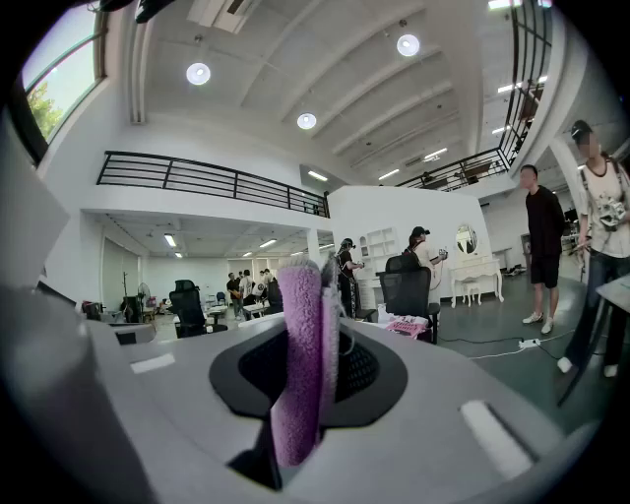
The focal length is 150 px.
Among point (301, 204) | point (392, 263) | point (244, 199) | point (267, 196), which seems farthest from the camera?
point (301, 204)

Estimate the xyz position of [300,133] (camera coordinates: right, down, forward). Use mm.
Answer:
(-544, -4533, 5107)

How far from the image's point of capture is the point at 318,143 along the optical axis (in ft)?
18.843

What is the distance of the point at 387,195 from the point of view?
354.9 centimetres

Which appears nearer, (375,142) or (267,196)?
(267,196)

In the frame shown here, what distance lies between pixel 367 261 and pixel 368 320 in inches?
107.48

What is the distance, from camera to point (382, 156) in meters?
6.340

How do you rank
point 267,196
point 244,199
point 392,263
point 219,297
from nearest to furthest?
1. point 392,263
2. point 244,199
3. point 267,196
4. point 219,297

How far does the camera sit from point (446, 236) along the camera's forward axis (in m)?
2.573

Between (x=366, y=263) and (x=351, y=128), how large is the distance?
540.9 cm

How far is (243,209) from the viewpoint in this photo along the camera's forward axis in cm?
312.0

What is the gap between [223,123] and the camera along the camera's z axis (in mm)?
3196

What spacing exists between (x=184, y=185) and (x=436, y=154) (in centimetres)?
962.1

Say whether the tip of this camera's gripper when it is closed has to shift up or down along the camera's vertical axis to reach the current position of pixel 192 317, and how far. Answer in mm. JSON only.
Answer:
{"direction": "down", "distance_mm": 937}

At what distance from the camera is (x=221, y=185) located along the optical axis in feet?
9.953

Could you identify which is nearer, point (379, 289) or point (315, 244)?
point (379, 289)

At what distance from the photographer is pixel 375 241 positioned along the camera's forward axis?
12.080 ft

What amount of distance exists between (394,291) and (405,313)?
0.243 meters

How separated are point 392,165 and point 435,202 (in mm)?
5603

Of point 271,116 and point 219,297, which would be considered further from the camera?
point 219,297

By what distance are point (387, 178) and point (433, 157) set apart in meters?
2.694

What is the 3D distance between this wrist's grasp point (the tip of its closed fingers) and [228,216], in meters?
3.367

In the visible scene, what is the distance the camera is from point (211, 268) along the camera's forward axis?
234.49 inches

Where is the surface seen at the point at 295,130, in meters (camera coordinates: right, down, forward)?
(-0.728, -4.575, 4.968)

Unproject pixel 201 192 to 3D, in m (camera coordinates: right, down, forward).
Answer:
(-2.451, -1.175, 2.671)

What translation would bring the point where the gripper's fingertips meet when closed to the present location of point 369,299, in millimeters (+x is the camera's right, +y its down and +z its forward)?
(1317, 1210, 3190)

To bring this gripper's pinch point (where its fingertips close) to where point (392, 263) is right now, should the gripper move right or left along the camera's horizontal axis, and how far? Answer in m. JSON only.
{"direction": "right", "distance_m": 0.828}
